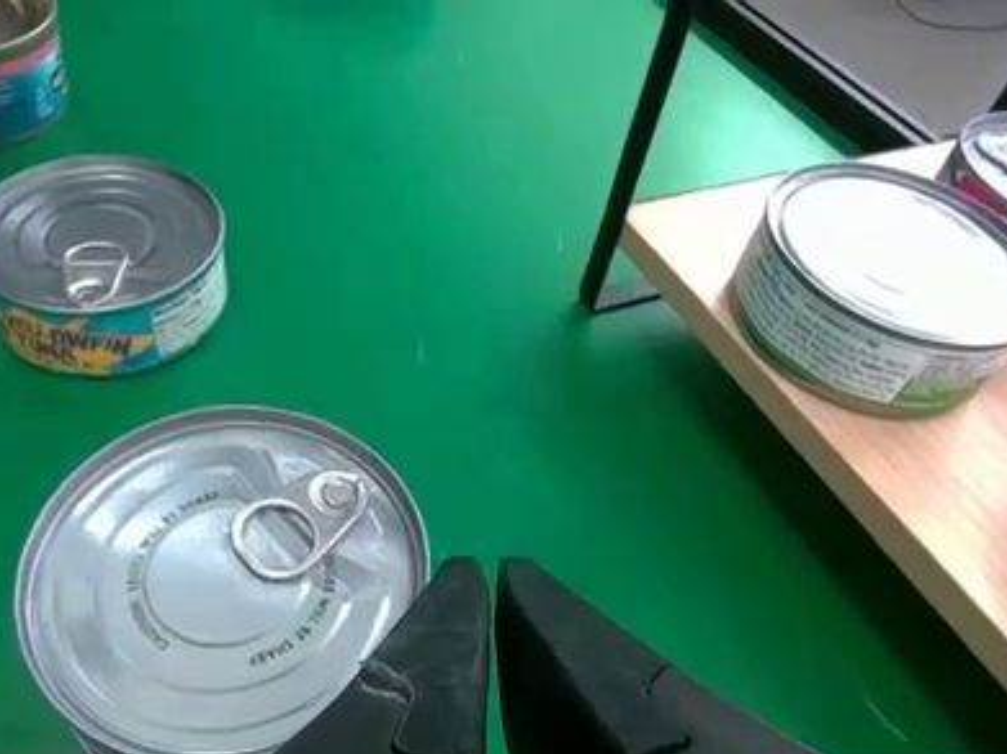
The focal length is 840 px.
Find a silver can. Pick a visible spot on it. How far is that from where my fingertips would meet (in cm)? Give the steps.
Where the fingertips would meet: at (507, 599), depth ≈ 10.9 cm
Silver can: at (227, 562), depth ≈ 18.2 cm
Forward = object depth - fingertip depth = 18.2 - 10.9 = 7.3 cm
Right of the fingertips ≈ -5.3 cm
Down from the fingertips ≈ 0.4 cm
Distance = √(forward² + right² + down²) = √(7.3² + (-5.3)² + 0.4²) = 9.0 cm
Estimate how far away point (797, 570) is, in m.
0.269
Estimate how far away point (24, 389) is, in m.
0.282
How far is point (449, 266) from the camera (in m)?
0.346
